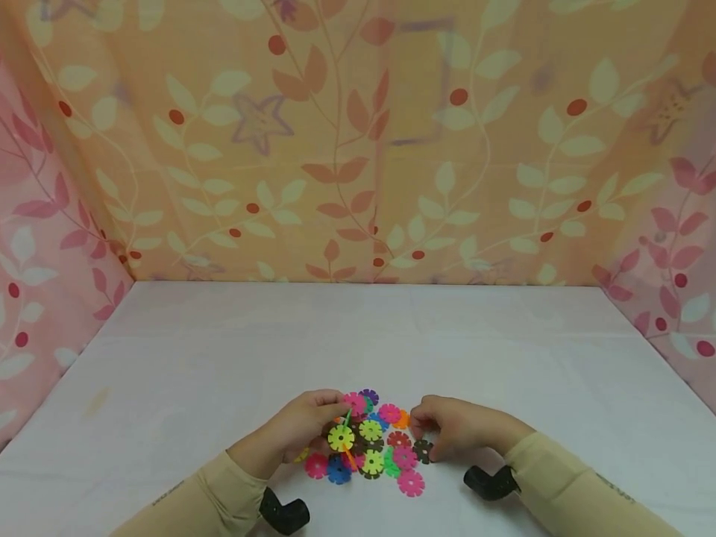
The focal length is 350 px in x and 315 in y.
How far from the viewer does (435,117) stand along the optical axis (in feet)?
1.793

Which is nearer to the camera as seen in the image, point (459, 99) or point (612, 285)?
point (459, 99)

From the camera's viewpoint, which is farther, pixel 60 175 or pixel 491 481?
pixel 60 175

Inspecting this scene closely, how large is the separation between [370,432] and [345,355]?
144mm

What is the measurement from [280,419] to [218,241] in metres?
0.438

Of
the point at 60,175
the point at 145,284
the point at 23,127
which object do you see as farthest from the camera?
the point at 145,284

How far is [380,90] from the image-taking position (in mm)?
503

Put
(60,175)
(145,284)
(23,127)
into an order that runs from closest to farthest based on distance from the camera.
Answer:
(23,127) < (60,175) < (145,284)

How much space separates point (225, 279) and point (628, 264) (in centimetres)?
81.0

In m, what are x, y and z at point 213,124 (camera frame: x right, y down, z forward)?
(-0.227, -0.252, 0.526)

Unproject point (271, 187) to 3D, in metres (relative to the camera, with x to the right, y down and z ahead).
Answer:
(-0.155, -0.159, 0.606)

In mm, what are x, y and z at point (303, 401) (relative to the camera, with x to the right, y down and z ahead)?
(-68, 184, 428)

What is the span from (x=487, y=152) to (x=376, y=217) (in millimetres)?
217

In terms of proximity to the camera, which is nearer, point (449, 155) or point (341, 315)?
point (449, 155)

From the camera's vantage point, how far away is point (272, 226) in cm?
66.4

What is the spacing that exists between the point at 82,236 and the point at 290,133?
41.9 cm

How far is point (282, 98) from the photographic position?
51.0 cm

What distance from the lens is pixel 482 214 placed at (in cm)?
65.7

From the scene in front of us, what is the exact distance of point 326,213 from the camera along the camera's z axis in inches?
25.28

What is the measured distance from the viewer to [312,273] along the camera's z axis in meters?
0.755

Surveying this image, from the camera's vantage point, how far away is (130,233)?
0.662 meters

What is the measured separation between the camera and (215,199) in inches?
24.47

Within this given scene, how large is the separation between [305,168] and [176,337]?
1.377 ft
